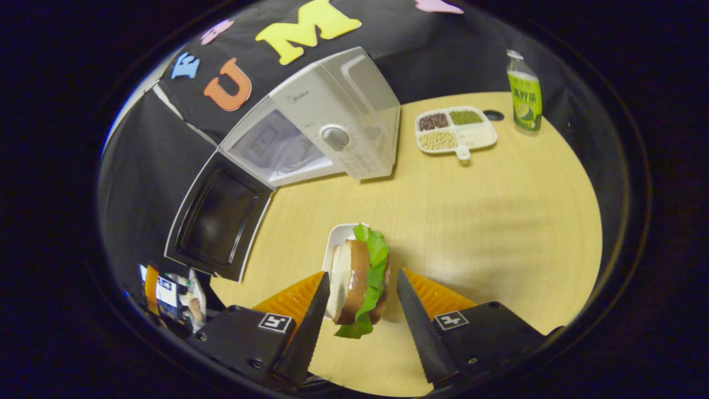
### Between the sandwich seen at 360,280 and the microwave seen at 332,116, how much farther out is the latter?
~8.2 centimeters

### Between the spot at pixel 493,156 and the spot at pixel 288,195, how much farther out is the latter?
~23.5 centimeters

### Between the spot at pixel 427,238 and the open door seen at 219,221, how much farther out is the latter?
~13.7 centimeters

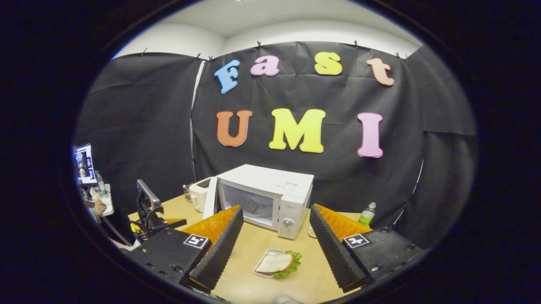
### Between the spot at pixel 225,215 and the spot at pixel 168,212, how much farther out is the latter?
~40.3 centimeters

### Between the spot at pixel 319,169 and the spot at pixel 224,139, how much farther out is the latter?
~22.7 centimeters

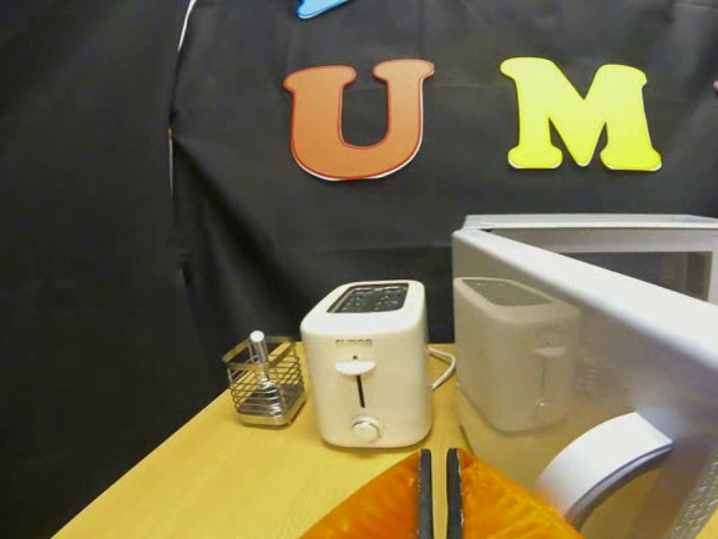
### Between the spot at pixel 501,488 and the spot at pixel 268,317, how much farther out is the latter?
~69.6 centimeters

